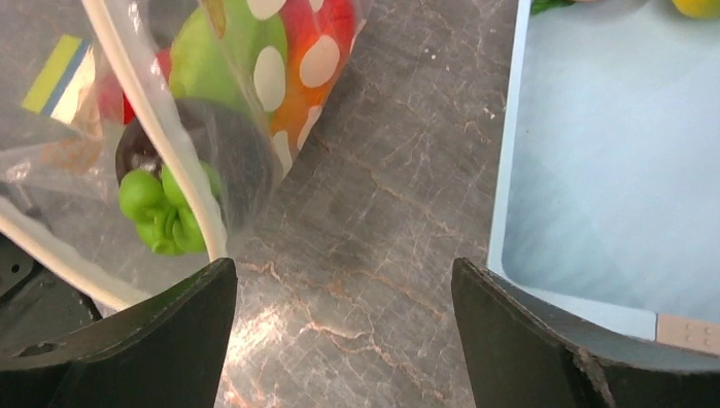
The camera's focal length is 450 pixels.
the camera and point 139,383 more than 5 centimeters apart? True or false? True.
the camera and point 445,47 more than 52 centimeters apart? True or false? False.
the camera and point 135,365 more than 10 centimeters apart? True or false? False.
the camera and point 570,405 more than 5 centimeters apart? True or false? True.
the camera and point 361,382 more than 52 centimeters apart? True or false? False.
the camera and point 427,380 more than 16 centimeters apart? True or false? True.
